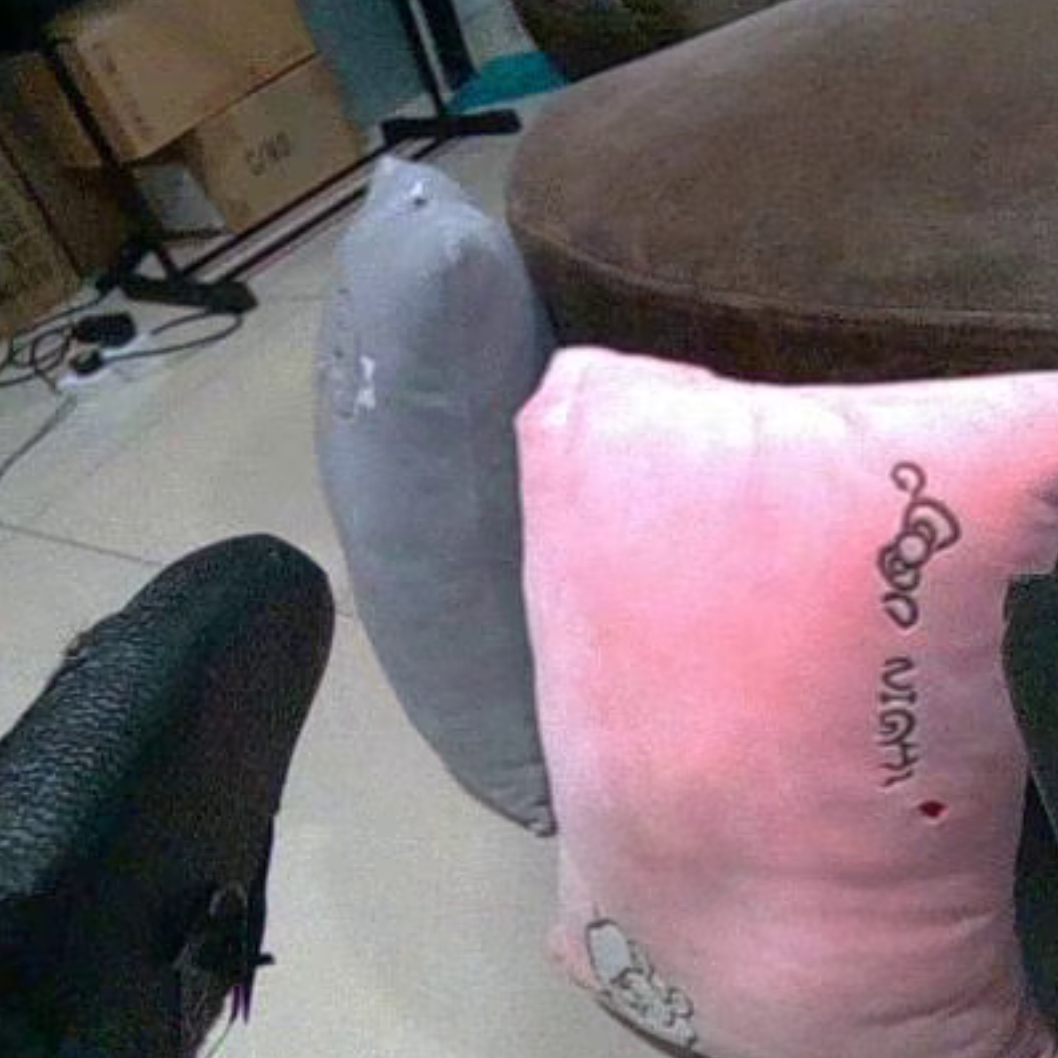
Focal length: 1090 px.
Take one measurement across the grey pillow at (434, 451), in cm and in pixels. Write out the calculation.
True span ≈ 37.1 cm
Edges: (434, 171), (434, 748)
Span in pixels = 748 - 171 = 577 px
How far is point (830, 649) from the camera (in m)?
0.403
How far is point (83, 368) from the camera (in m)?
1.557
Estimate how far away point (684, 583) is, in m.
0.438
